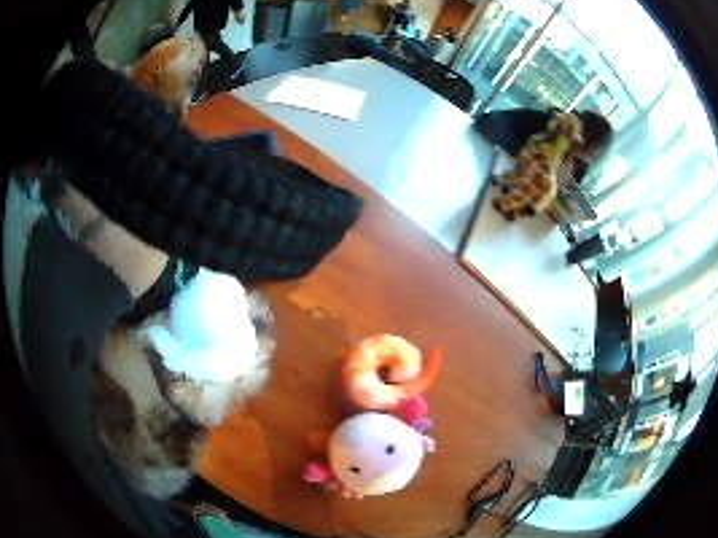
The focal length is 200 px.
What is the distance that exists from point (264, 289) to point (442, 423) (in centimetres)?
38.0

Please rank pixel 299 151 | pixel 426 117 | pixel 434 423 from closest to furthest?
pixel 434 423
pixel 299 151
pixel 426 117

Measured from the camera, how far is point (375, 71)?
2.129 ft

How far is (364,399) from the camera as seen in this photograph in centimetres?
24.9

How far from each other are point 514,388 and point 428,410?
242mm

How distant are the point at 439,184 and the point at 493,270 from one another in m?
0.263

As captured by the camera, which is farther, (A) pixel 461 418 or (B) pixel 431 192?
(B) pixel 431 192

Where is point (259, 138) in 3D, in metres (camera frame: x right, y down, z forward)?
(-0.171, -0.216, 0.280)

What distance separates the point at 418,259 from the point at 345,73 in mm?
796

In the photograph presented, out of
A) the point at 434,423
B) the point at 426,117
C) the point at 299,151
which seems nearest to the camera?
the point at 434,423

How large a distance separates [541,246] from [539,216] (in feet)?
0.472

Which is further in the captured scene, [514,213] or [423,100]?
[423,100]

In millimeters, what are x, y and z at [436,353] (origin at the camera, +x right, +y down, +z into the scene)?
(132, 148, 323)

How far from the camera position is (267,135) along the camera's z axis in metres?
0.278

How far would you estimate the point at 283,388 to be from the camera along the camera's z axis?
0.851 ft

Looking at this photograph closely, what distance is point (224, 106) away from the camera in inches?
15.67

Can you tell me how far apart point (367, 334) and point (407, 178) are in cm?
37.6

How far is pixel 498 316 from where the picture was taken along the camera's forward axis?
40.0 centimetres

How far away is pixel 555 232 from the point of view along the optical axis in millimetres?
560

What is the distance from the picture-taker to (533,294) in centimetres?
42.8

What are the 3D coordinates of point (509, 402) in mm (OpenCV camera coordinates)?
(328, 308, 331)

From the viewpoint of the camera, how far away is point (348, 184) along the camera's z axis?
16.08 inches

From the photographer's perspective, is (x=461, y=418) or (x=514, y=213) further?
(x=514, y=213)
